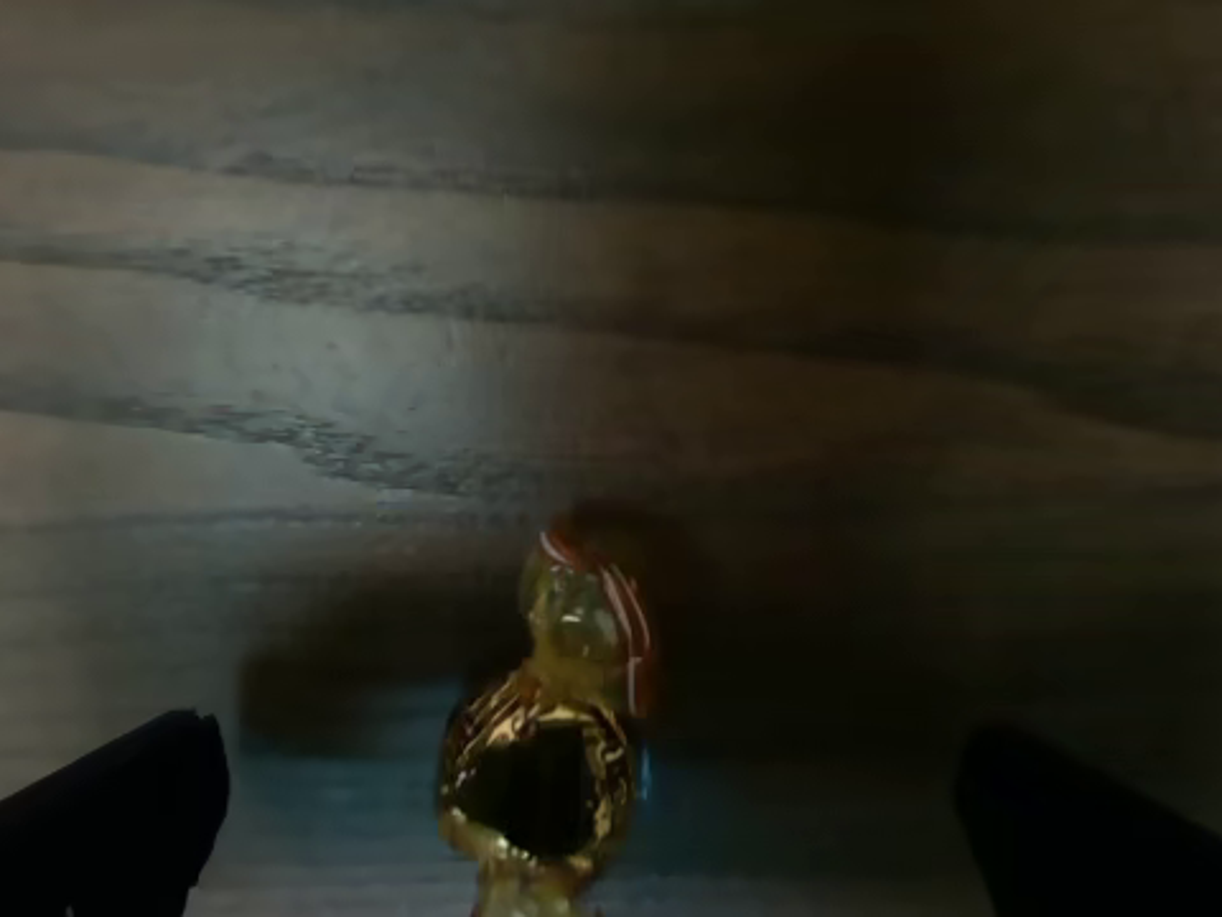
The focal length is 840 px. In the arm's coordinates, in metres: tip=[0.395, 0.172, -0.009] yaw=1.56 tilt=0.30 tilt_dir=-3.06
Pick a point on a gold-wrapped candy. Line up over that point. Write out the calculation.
Gold-wrapped candy: pixel (548, 729)
Going straight down, the gripper lands at: (603, 722)
Offset right in the picture ≈ -0.005 m
Offset up in the picture ≈ 0.004 m
Picture right, in the arm's axes = (cos(yaw), sin(yaw)) = (cos(1.56), sin(1.56)) = (0.011, 1.000)
Picture up, in the arm's axes = (-sin(yaw), cos(yaw)) = (-1.000, 0.011)
Move = offset right × picture right + offset up × picture up = -0.005 × (0.011, 1.000) + 0.004 × (-1.000, 0.011) = (-0.004, -0.005) m
New position = tip + move = (0.395, 0.172) + (-0.004, -0.005) = (0.391, 0.167) m
Length of the move = √((-0.004)² + (-0.005)²) = 0.006 m
Already lined up (within 0.02 m)? 0.006 < 0.02, so yes
